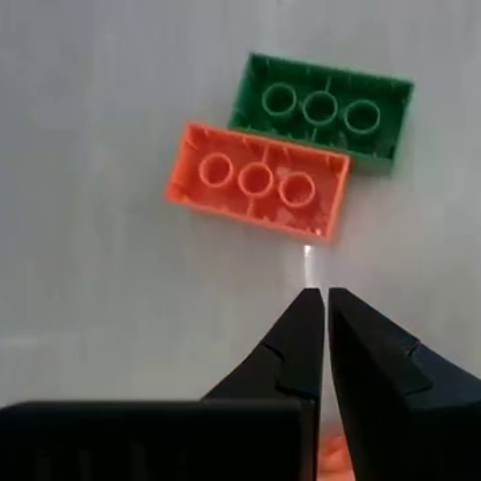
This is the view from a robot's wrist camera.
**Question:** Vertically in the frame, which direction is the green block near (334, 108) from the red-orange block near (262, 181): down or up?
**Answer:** up

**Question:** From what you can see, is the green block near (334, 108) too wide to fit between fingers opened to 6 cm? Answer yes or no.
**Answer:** no

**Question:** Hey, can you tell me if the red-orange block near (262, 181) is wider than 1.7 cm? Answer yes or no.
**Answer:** yes

